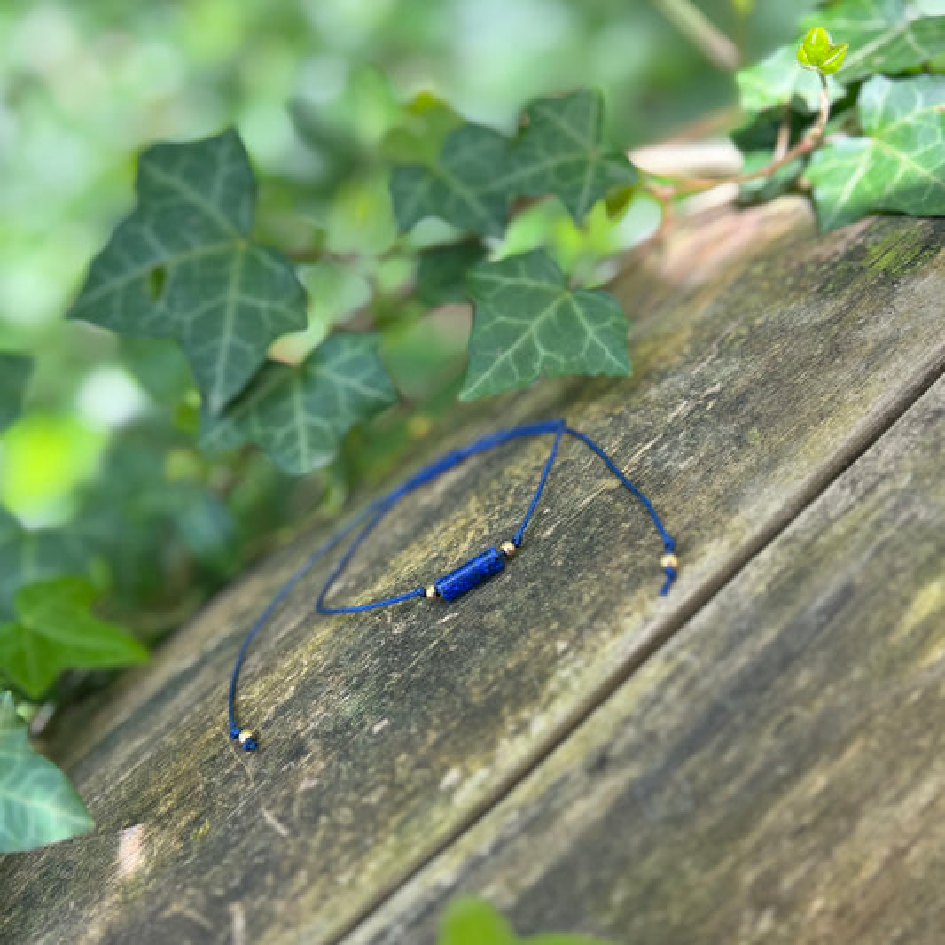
What's the camera's distance to the blue cord bracelet @ column 460, row 573? Roughly is fine.
=> 10 in.
What's the camera's distance to the lapis lazuli bead @ column 470, row 575? Roughly is fine.
=> 10 in.
What's the camera's distance to the green leaf @ column 197, row 268? Roughly is fine.
=> 12 in.
Would you mind estimating how wide the green leaf @ column 197, row 268 is? Roughly is fine.
=> About 2 in.
